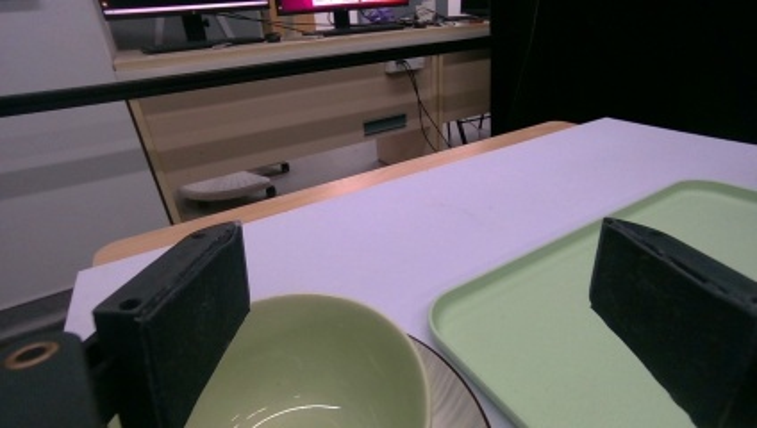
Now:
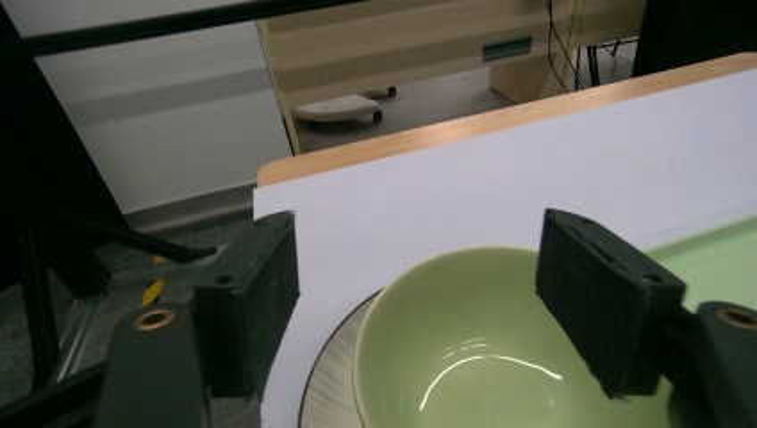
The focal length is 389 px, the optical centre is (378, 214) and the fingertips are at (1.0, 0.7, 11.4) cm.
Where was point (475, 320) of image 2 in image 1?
[283, 374]
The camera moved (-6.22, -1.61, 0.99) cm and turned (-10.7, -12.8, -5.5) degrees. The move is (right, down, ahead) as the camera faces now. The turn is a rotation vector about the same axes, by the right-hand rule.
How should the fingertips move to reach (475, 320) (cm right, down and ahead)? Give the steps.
Same point in image 1: (283, 374)
Lens distortion: small
Without the rotation = (283, 374) rotated by (10.7, 12.8, 5.5) degrees = (364, 286)
Parallax in x = 364 − 475 = -111 px
Pixels from centre = 364 − 378 = -14 px
Depth = (focal length × move right − pixels from centre × move ahead) ÷ parallax = (389 × (-6.22) − (-14) × 0.99) ÷ (-111) = (-2419.58 − (-13.86)) ÷ (-111) = -2405.72 ÷ (-111) = 21.7 cm
Right of the camera = (x − centre x) × depth ÷ focal length = (475 − 378) × 21.7 ÷ 389 = 5.4 cm
Down from the camera = (y − centre y) × depth ÷ focal length = (320 − 214) × 21.7 ÷ 389 = 5.9 cm
From the fingertips = (right, down, depth) − fingertips = (5.4, 5.9, 21.7) − (1.0, 0.7, 11.4) = (4.4, 5.2, 10.3) cm
Between the fingers? no
